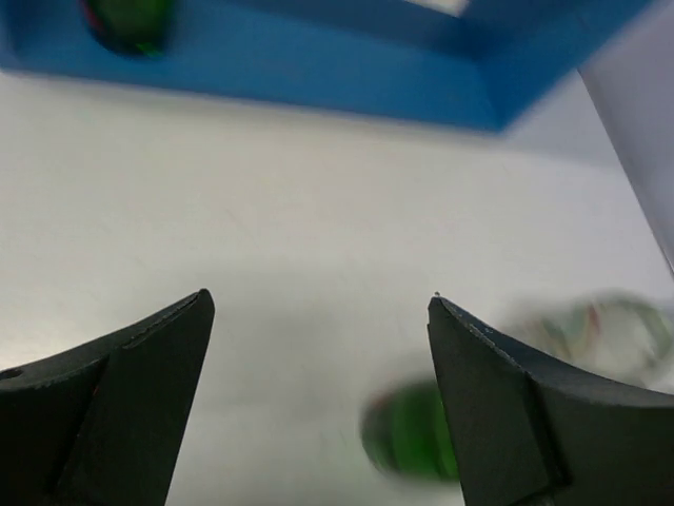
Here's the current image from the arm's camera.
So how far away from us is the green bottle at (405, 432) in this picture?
23.8 cm
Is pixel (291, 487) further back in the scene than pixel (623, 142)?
nope
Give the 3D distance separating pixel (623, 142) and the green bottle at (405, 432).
70.4 cm
